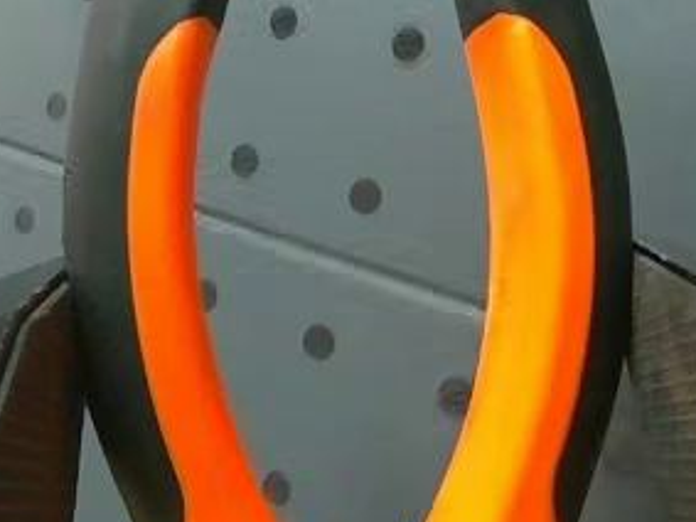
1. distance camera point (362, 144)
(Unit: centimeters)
Around 15.4 cm.
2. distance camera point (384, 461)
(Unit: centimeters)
Around 14.9 cm.
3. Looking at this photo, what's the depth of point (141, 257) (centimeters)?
Around 8.1 cm.
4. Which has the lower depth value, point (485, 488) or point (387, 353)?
Point (485, 488).
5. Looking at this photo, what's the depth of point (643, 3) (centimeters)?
Around 13.5 cm.
